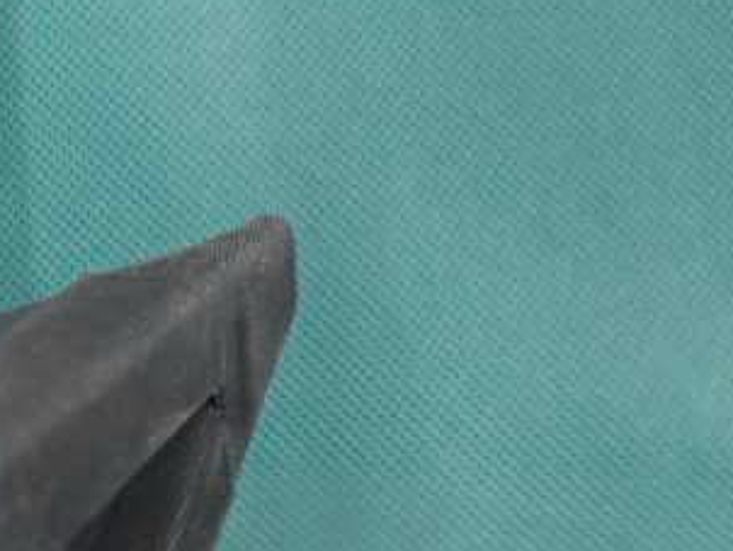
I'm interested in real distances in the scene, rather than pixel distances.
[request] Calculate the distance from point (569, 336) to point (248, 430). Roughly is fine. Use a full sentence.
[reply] The distance of point (569, 336) from point (248, 430) is about 8 cm.
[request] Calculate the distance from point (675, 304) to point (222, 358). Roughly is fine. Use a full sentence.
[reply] The distance of point (675, 304) from point (222, 358) is about 10 cm.
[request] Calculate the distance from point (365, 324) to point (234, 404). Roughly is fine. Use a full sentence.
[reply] The distance of point (365, 324) from point (234, 404) is about 8 cm.
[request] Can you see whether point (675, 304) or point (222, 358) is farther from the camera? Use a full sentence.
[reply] Measured from the camera, the farther of point (675, 304) and point (222, 358) is point (675, 304).
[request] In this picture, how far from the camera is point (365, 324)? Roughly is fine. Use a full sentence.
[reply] Relative to the camera, point (365, 324) sits at a depth of 23 cm.
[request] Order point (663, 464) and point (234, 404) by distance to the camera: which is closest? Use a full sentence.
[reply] Comparing point (663, 464) with point (234, 404), the nearer to the camera is point (234, 404).
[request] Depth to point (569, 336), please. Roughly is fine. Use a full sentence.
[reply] From the lens, point (569, 336) is about 23 cm away.
